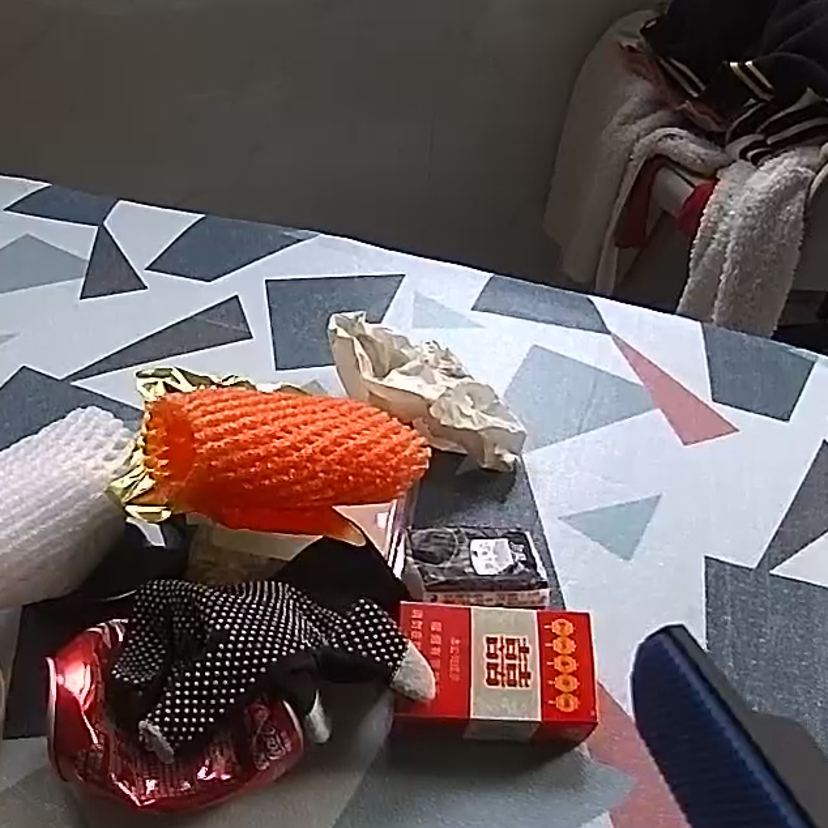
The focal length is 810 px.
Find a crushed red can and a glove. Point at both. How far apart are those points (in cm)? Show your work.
Crushed red can: pixel (98, 755), depth ≈ 27.0 cm
Glove: pixel (199, 654), depth ≈ 28.3 cm
Gap across the image ≈ 5.3 cm
Depth gap = 28.3 - 27.0 = 1.3 cm
Total distance = sqrt(gap across the image^2 + depth gap^2) = sqrt(5.3^2 + 1.3^2) = 5.5 cm
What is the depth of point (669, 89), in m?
1.046
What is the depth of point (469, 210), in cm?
138.9
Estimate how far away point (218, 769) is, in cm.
27.8
